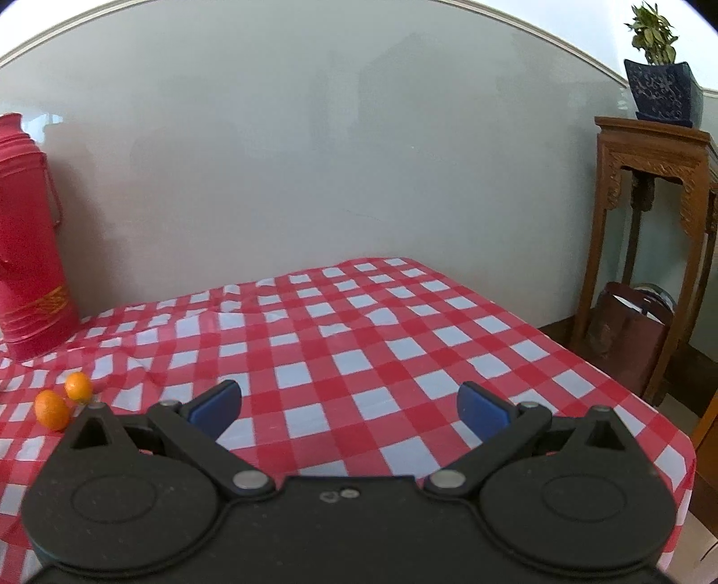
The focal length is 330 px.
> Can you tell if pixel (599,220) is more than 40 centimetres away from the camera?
yes
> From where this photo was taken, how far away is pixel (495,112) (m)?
0.554 metres
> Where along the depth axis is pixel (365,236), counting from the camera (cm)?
57.1 centimetres
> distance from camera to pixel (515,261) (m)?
0.703 metres
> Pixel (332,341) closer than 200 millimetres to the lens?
no
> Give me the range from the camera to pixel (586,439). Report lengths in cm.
6.2 centimetres
